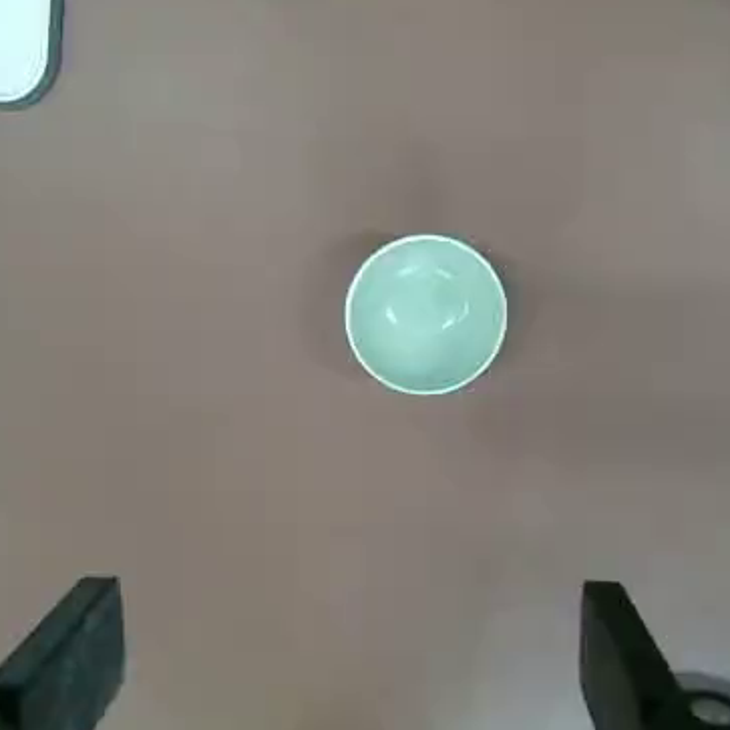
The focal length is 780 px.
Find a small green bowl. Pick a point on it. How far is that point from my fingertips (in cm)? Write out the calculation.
Where the fingertips would meet: pixel (356, 594), depth ≈ 15.6 cm
Small green bowl: pixel (427, 298), depth ≈ 61.5 cm
Ahead = object depth − fingertip depth = 61.5 − 15.6 = 45.9 cm
Right of the fingertips ≈ 3.2 cm
Down from the fingertips ≈ -8.4 cm
Distance = √(ahead² + right² + down²) = √(45.9² + 3.2² + (-8.4)²) = 46.8 cm
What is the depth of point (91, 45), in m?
0.587
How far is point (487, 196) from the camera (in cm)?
61.6
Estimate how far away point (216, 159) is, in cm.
60.6
